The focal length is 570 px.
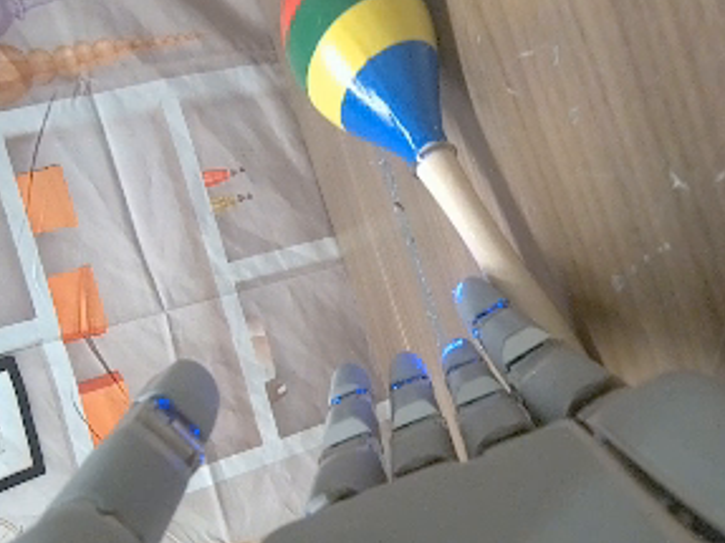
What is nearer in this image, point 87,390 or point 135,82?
point 87,390

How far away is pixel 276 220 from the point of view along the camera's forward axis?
0.60 metres

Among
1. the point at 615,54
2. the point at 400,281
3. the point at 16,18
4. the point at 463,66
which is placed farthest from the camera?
the point at 16,18

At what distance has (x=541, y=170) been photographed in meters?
0.18

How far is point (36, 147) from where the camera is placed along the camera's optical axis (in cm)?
57.0

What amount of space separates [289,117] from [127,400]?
30.5cm

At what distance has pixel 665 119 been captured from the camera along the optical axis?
0.12 meters

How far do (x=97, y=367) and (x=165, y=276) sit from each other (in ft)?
0.33

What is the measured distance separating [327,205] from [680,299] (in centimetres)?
47.5

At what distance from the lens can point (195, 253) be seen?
57.5 cm

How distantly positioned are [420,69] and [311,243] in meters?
0.41

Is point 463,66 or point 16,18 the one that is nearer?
point 463,66

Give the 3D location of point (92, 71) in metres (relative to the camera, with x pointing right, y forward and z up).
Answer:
(-0.259, 0.589, 0.174)

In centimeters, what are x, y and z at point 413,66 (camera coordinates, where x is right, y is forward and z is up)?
(1.8, 19.5, 6.2)

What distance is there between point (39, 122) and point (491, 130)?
515 mm

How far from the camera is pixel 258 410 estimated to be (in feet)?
1.83

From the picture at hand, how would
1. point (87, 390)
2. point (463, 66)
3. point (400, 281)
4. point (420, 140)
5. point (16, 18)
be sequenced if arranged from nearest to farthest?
point (420, 140) → point (463, 66) → point (400, 281) → point (87, 390) → point (16, 18)

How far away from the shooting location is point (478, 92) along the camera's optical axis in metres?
0.21

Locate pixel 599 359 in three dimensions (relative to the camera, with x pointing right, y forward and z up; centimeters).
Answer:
(7.6, 17.4, -2.6)

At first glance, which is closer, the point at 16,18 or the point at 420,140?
the point at 420,140

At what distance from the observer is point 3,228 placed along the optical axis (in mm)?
552

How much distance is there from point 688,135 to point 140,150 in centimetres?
55.0

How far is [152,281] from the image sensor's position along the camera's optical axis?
1.849 feet
